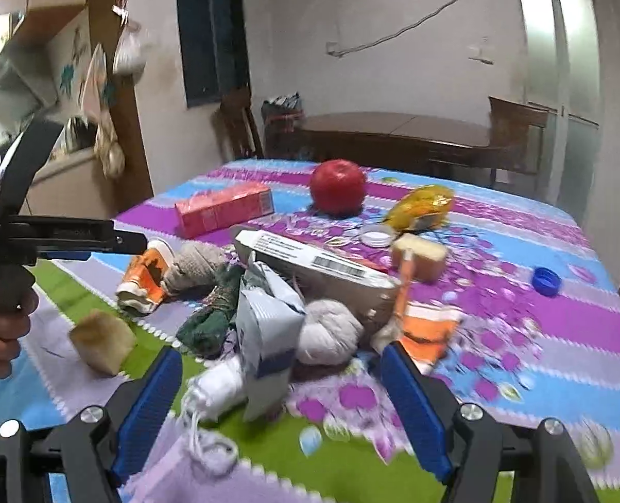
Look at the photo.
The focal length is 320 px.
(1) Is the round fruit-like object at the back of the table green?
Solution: No, it's red.
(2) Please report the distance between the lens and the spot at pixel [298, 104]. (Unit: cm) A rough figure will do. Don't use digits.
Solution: Two hundred nine centimetres.
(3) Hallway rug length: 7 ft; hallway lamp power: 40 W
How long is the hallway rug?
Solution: The hallway rug is 7 ft long.
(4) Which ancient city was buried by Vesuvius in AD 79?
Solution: Pompeii
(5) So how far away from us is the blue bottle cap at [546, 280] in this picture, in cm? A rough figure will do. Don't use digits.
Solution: Twenty-seven centimetres.
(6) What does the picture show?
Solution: A gripper reaches over a table with a colourful striped cloth, cluttered with yarn, boxes, wrappers and other small items, in a room with a wooden table behind.
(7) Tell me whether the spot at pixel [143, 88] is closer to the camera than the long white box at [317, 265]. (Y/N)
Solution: N.
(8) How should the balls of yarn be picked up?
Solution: Gently, without snagging loose strands.
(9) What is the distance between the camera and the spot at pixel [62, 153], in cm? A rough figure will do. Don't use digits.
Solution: One hundred twenty-eight centimetres.
